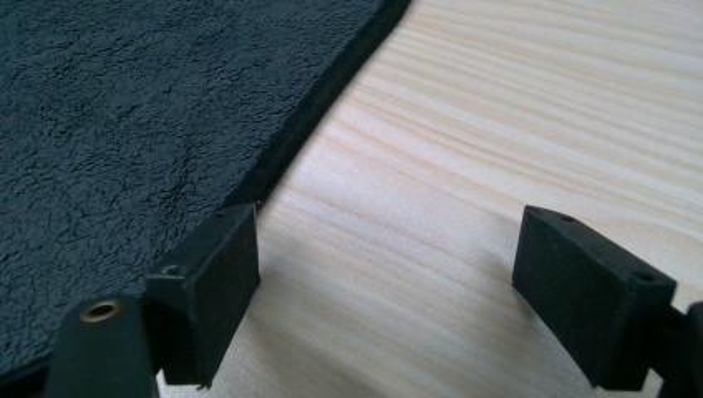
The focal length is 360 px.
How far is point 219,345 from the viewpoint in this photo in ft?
0.227

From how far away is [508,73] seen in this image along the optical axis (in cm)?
14.7

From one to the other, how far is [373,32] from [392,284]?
0.111 m

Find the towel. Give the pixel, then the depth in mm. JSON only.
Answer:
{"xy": [150, 106], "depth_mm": 136}

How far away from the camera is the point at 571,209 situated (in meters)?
0.117

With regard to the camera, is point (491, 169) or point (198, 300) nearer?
point (198, 300)

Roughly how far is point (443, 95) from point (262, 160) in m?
0.074

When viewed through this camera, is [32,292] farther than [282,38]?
No

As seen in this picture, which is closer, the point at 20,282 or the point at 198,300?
the point at 198,300

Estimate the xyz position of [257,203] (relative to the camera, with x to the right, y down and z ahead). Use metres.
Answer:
(-0.030, 0.001, 0.118)

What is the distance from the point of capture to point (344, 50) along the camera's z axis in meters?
0.150

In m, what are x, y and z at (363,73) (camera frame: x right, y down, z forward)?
(0.005, -0.051, 0.147)

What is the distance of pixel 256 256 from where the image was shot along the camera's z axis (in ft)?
0.318

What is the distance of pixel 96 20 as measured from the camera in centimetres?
16.2

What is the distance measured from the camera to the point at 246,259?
82mm

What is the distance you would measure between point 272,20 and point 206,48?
0.032m

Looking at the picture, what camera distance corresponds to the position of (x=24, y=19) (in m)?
0.161

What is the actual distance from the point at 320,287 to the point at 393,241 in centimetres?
2.6
